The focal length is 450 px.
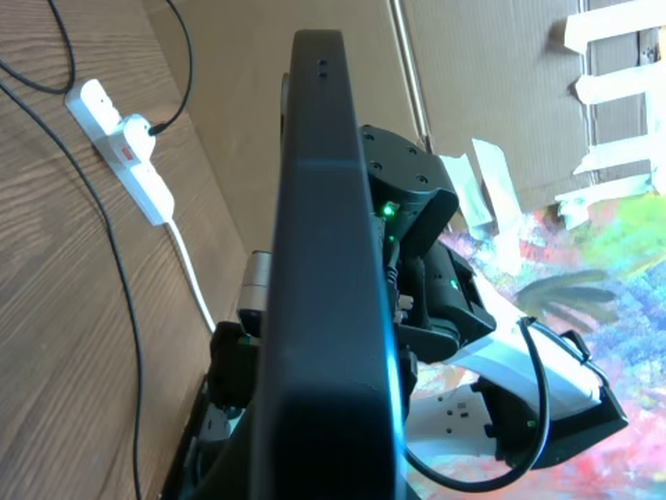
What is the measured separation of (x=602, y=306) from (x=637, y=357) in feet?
0.64

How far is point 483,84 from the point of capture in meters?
0.87

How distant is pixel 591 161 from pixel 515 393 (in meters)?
0.71

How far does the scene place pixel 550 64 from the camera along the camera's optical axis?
0.87 meters

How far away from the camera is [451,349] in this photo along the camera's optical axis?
0.987ft

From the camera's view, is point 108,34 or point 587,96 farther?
point 587,96

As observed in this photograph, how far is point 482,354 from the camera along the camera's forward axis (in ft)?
1.17

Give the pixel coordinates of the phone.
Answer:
(323, 236)

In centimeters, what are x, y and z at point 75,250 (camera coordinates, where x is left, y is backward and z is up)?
(27.1, -44.9, -0.1)

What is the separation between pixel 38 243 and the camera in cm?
39.9

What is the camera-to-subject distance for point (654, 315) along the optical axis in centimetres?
114.4

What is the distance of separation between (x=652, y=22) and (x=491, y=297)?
80.8cm

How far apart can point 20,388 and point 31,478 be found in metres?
0.07

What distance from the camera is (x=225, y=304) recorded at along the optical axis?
0.80 metres

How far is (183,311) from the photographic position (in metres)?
0.65

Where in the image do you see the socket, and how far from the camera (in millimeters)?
(122, 139), 520 millimeters

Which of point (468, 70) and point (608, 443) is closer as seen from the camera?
point (468, 70)

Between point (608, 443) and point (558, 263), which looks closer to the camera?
point (558, 263)

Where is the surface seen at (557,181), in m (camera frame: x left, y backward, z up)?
(-0.459, -0.974, 0.142)
